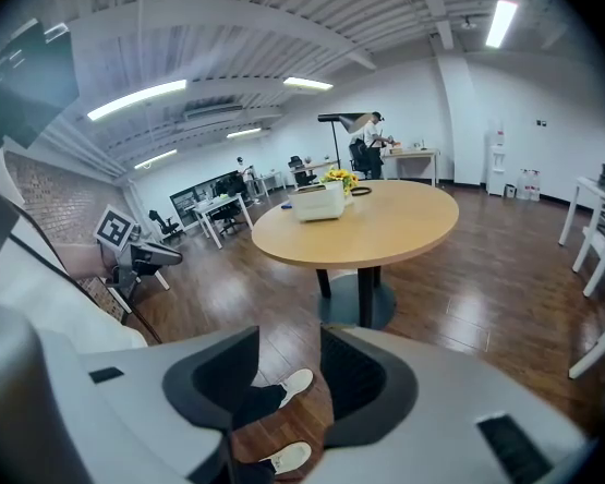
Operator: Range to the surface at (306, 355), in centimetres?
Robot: around 81 cm
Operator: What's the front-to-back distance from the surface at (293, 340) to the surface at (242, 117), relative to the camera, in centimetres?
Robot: around 283 cm
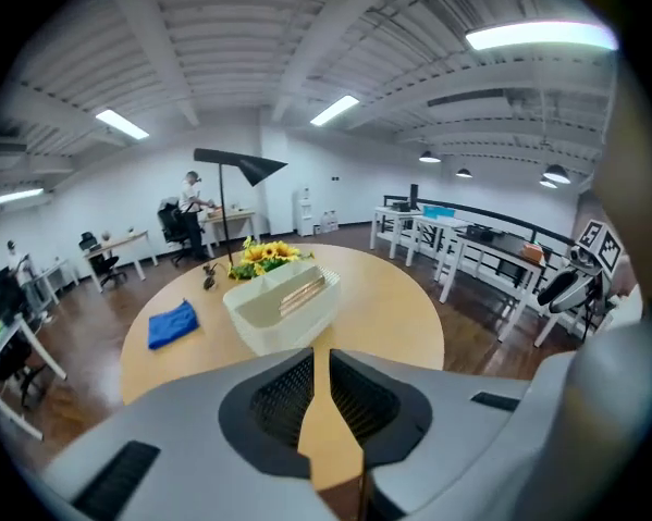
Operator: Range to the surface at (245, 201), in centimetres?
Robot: around 348 cm
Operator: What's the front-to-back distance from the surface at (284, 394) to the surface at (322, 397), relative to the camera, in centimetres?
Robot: around 17 cm
